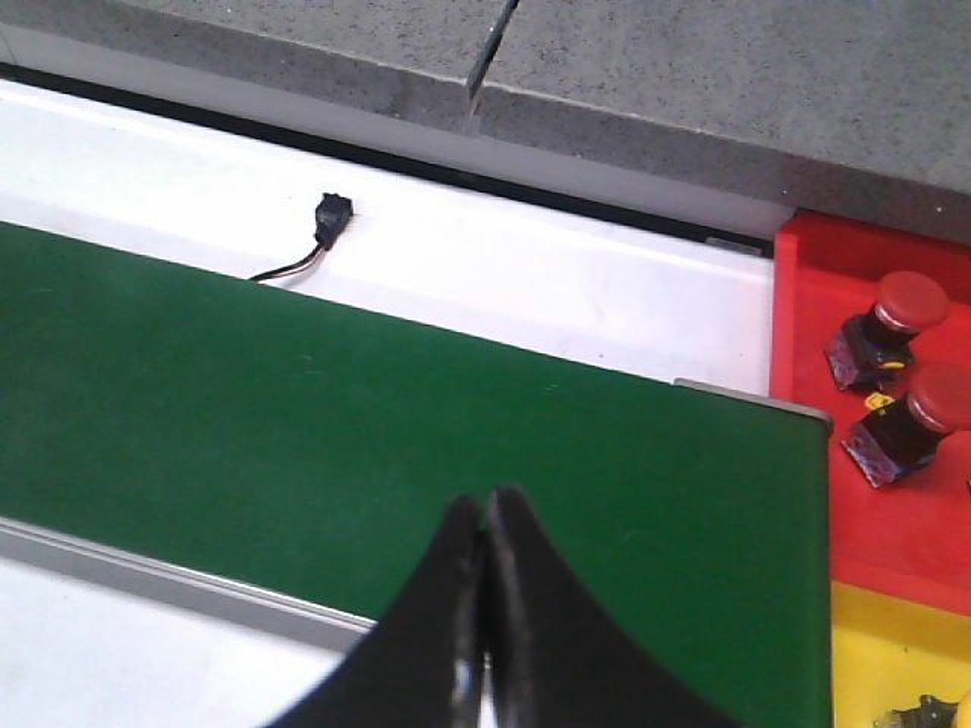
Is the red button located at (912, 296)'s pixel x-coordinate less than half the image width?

no

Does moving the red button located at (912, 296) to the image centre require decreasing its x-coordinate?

yes

